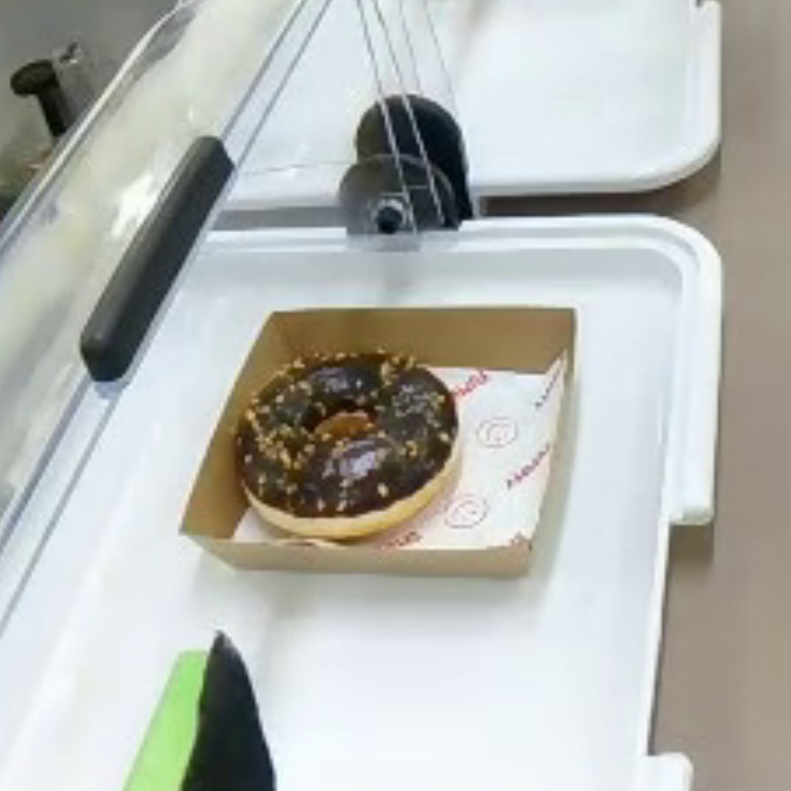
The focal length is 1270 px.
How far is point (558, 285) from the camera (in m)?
0.588
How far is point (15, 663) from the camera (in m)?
0.475
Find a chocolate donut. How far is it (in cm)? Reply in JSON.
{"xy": [351, 432], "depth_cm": 51.6}
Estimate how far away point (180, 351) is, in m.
0.600
